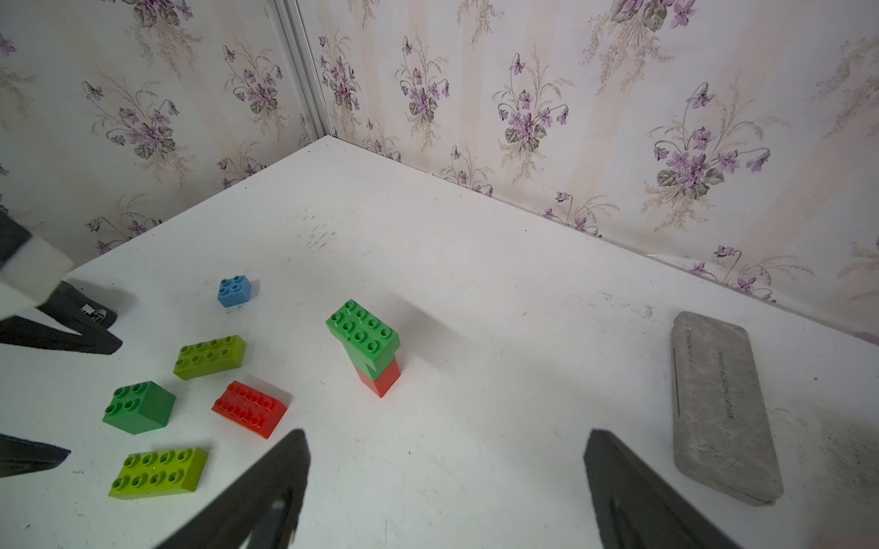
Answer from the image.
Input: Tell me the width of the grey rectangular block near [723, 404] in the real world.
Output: 83 millimetres
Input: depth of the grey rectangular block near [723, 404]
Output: 286 millimetres
